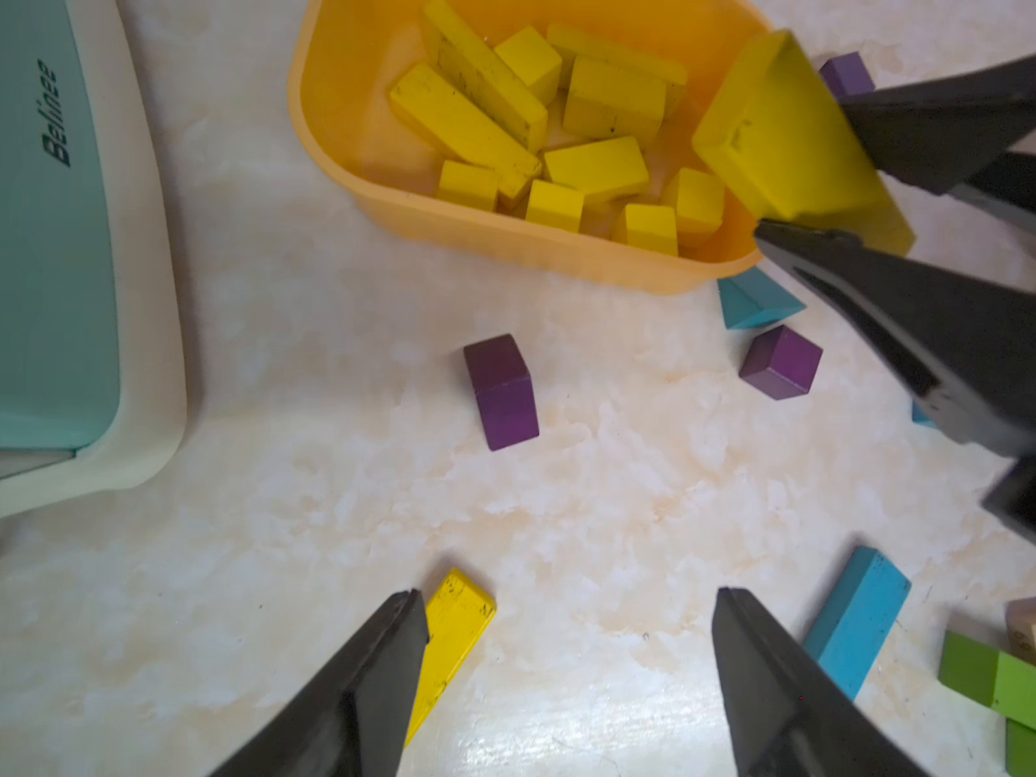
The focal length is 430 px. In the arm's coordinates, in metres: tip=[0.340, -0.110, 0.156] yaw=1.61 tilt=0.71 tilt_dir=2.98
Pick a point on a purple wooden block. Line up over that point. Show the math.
Purple wooden block: pixel (493, 357)
Where the gripper would land: (520, 534)
Offset right in the image: about -0.017 m
Offset up in the image: about 0.088 m
Image right, in the arm's axes = (cos(yaw), sin(yaw)) = (cos(1.61), sin(1.61)) = (-0.039, 0.999)
Image up, in the arm's axes = (-sin(yaw), cos(yaw)) = (-0.999, -0.039)
Move = offset right * image right + offset up * image up = -0.017 * (-0.039, 0.999) + 0.088 * (-0.999, -0.039) = (-0.087, -0.020) m
New position = tip + move = (0.340, -0.110) + (-0.087, -0.020) = (0.253, -0.130) m
Distance to move = sqrt((-0.087)^2 + (-0.020)^2) = 0.089 m
Already lined up (within 0.02 m)? 0.089 >= 0.02, so no
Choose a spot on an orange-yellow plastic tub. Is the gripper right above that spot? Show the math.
Orange-yellow plastic tub: pixel (360, 44)
Where the gripper would land: (520, 534)
Offset right in the image: about -0.094 m
Offset up in the image: about 0.243 m
Image right, in the arm's axes = (cos(yaw), sin(yaw)) = (cos(1.61), sin(1.61)) = (-0.039, 0.999)
Image up, in the arm's axes = (-sin(yaw), cos(yaw)) = (-0.999, -0.039)
Move = offset right * image right + offset up * image up = -0.094 * (-0.039, 0.999) + 0.243 * (-0.999, -0.039) = (-0.239, -0.103) m
New position = tip + move = (0.340, -0.110) + (-0.239, -0.103) = (0.101, -0.213) m
Distance to move = sqrt((-0.239)^2 + (-0.103)^2) = 0.260 m
Lined up (within 0.02 m)? 0.260 >= 0.02, so no
